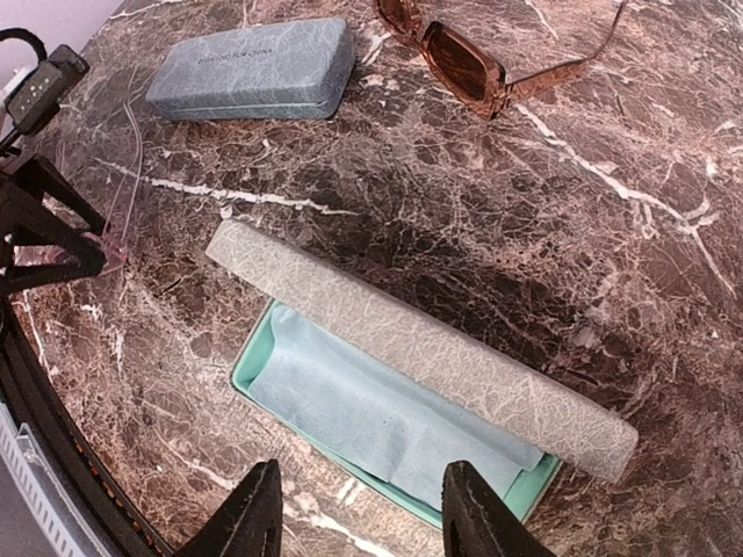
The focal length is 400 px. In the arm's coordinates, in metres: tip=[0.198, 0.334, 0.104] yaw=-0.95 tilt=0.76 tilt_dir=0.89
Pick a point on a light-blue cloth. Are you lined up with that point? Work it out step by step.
Light-blue cloth: at (383, 422)
Where the gripper would land, going straight down: (409, 440)
Gap right in the picture ≈ -0.012 m
Gap up in the picture ≈ 0.009 m
Picture right, in the arm's axes = (cos(yaw), sin(yaw)) = (cos(-0.95), sin(-0.95)) = (0.582, -0.813)
Picture up, in the arm's axes = (-sin(yaw), cos(yaw)) = (0.813, 0.582)
Move = gap right * picture right + gap up * picture up = -0.012 * (0.582, -0.813) + 0.009 * (0.813, 0.582) = (0.000, 0.015) m
New position = tip + move = (0.198, 0.334) + (0.000, 0.015) = (0.198, 0.349) m
Distance to move = sqrt(0.000^2 + 0.015^2) = 0.015 m
Lined up (within 0.02 m)? 0.015 < 0.02, so yes
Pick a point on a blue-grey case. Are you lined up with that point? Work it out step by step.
Blue-grey case: at (280, 70)
Where the gripper would land, going straight down: (409, 440)
Gap right in the picture ≈ -0.067 m
Gap up in the picture ≈ 0.211 m
Picture right, in the arm's axes = (cos(yaw), sin(yaw)) = (cos(-0.95), sin(-0.95)) = (0.582, -0.813)
Picture up, in the arm's axes = (-sin(yaw), cos(yaw)) = (0.813, 0.582)
Move = gap right * picture right + gap up * picture up = -0.067 * (0.582, -0.813) + 0.211 * (0.813, 0.582) = (0.133, 0.177) m
New position = tip + move = (0.198, 0.334) + (0.133, 0.177) = (0.331, 0.511) m
Distance to move = sqrt(0.133^2 + 0.177^2) = 0.221 m
Lined up (within 0.02 m)? 0.221 >= 0.02, so no
